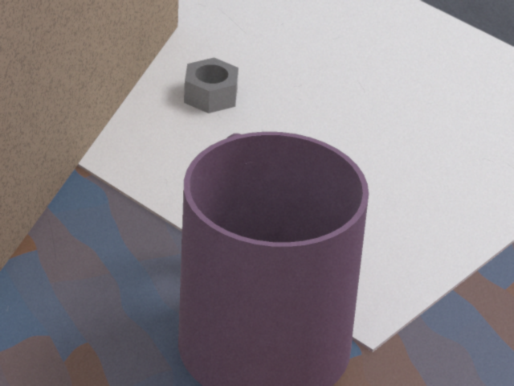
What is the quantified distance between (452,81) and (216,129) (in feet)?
0.53

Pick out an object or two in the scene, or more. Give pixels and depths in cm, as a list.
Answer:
- nut (211, 85): 108.7 cm

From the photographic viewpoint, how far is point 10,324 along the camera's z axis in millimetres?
939

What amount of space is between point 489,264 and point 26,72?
27.9cm

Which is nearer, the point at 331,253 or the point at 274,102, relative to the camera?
the point at 331,253

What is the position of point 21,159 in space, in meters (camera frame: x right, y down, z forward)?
(-0.127, -0.018, 0.957)

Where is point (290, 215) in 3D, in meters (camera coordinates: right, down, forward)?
(0.017, 0.012, 0.933)

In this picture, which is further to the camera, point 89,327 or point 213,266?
point 89,327

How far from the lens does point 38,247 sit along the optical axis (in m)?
0.99

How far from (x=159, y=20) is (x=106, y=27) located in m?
0.10

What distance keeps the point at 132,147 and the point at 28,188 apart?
0.331 ft

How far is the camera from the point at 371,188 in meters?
1.04

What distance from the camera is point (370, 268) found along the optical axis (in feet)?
3.23

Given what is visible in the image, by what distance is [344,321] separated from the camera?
89.0 centimetres

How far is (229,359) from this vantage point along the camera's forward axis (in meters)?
0.88

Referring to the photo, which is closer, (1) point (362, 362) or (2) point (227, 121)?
(1) point (362, 362)

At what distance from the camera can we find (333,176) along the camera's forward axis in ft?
2.96

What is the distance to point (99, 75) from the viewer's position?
1.04 metres
